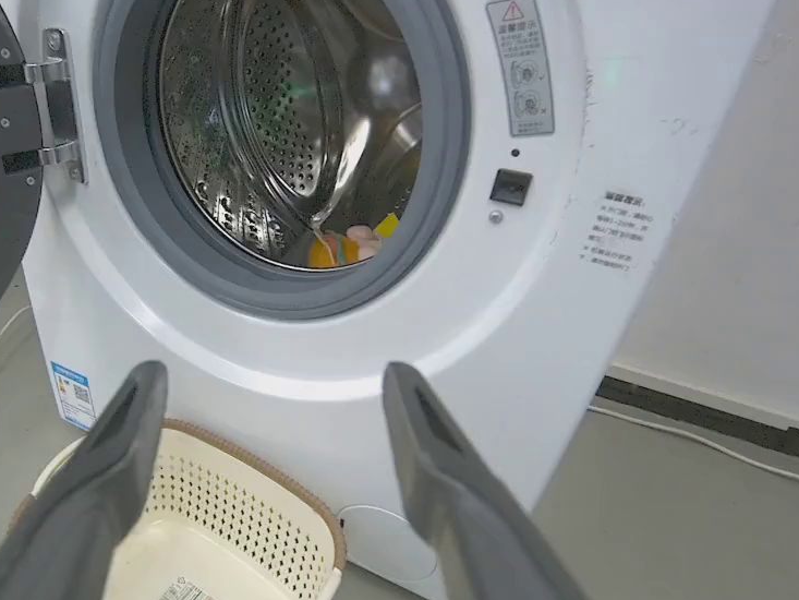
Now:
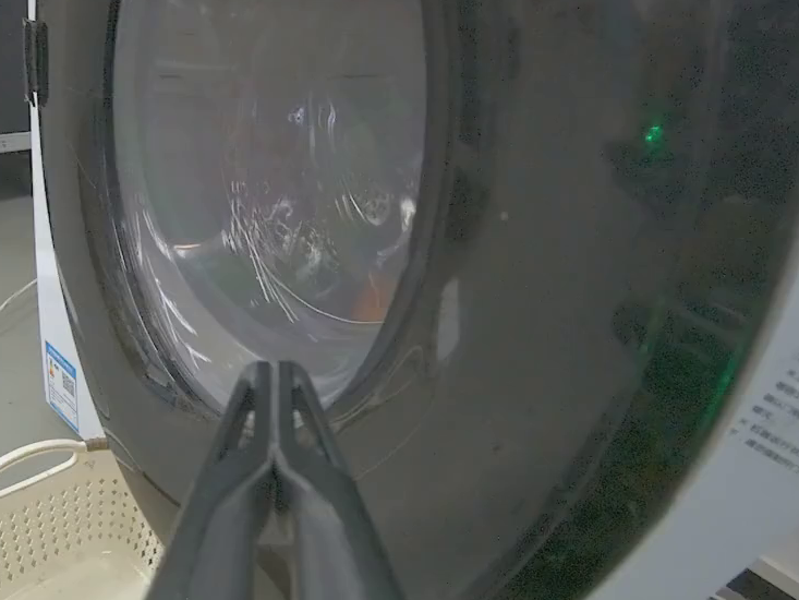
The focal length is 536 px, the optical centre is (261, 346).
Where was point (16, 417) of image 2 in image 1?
[38, 438]
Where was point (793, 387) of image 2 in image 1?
[607, 217]
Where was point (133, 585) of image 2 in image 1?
[189, 540]
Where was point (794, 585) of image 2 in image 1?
[711, 398]
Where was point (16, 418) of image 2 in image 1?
[38, 439]
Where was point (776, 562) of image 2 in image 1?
[693, 384]
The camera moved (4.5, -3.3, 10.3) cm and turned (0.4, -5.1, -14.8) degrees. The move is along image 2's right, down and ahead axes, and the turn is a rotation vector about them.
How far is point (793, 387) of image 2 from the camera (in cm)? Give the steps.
Match in image 1: (607, 217)
Lens distortion: too large to triangulate
Estimated depth ~ 20.0 cm
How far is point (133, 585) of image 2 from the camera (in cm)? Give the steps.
Match in image 1: (189, 540)
Lens distortion: small
Without the rotation = (189, 540) rotated by (-0.4, 5.1, 14.8) degrees = (189, 523)
Disparity in y = 523 - 585 = -62 px
Pixels from centre = 523 - 346 = 177 px
Depth = (focal length * move down - pixels from centre * move ahead) / disparity = (536 * (-3.3) - 177 * 10.3) / (-62) = (-1768.8 - 1823.1) / (-62) = -3591.9 / (-62) = 57.9 cm
